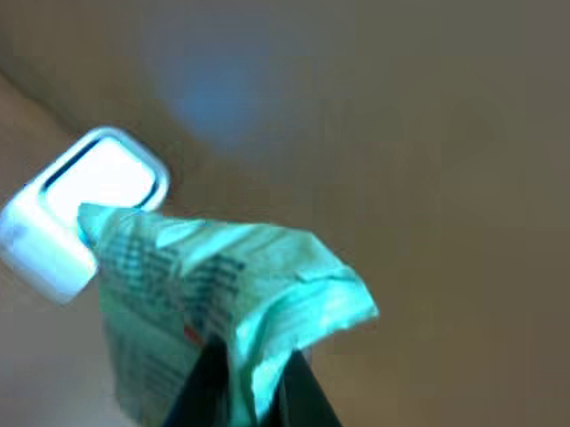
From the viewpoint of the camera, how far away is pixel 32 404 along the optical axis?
1.121 feet

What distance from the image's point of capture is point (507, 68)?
28.1 centimetres

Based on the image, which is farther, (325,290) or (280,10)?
(280,10)

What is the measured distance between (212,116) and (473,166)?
237 mm

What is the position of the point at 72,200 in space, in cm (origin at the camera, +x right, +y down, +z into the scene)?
(-18.3, -1.1, 36.3)

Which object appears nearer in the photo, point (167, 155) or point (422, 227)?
point (422, 227)

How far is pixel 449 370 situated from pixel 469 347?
4.9 cm

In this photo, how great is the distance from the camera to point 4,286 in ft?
1.208

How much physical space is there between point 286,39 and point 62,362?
0.328m

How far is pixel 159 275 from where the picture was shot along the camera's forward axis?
102 millimetres

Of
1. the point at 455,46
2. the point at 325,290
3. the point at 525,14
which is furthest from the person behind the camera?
the point at 455,46

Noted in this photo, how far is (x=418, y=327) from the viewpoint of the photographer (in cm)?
50.0

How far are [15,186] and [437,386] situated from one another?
52.5 cm

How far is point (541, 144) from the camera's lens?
30.7 centimetres

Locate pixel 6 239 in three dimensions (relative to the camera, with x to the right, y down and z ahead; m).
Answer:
(-0.255, 0.024, 0.382)

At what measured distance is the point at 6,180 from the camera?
408 mm

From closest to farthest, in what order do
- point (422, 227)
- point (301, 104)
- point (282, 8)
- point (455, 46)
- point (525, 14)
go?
point (525, 14) < point (455, 46) < point (282, 8) < point (301, 104) < point (422, 227)

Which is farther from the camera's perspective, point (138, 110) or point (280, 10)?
point (138, 110)

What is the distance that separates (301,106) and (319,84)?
2.9 centimetres

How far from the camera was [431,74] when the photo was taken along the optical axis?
30.3 centimetres

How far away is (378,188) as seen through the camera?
0.395 metres

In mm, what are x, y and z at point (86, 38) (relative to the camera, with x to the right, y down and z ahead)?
(-197, -174, 416)

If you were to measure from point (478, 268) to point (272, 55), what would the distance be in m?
0.269
